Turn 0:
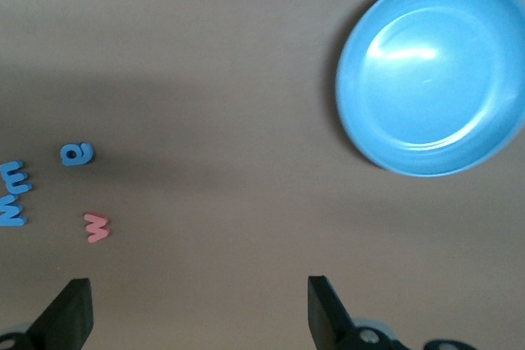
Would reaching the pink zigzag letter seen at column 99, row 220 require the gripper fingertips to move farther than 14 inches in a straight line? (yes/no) no
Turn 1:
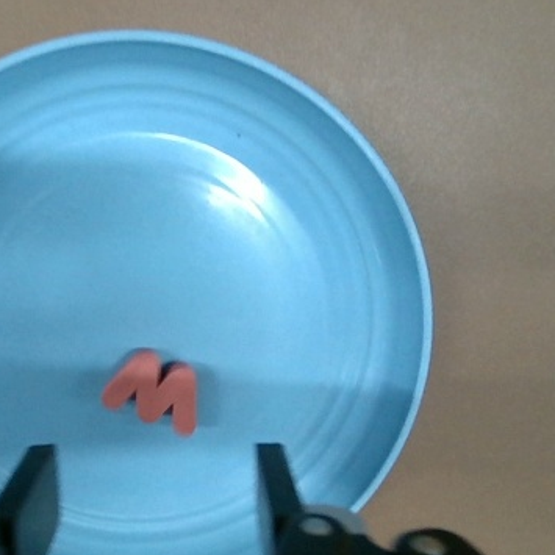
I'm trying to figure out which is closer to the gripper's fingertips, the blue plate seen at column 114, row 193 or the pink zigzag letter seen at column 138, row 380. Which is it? pink zigzag letter
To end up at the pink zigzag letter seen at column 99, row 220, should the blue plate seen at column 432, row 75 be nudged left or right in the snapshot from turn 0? left
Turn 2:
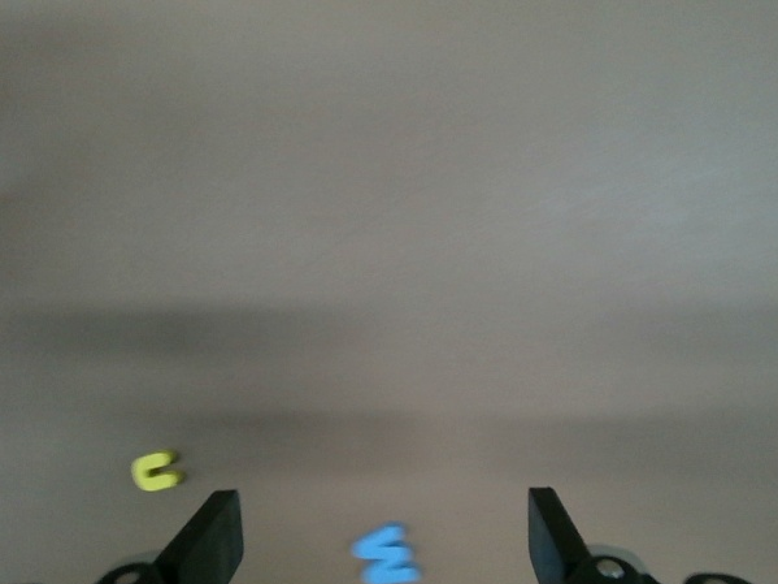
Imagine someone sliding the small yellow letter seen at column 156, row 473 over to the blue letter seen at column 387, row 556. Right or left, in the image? right
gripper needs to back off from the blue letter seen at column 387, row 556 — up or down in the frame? up
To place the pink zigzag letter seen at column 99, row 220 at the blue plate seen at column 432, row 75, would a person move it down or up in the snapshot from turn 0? up
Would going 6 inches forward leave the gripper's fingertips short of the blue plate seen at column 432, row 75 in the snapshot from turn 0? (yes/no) yes
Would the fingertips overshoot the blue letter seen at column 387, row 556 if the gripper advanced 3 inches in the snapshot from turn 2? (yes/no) no
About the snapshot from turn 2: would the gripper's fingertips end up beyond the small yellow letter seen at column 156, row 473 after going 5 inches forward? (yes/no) no
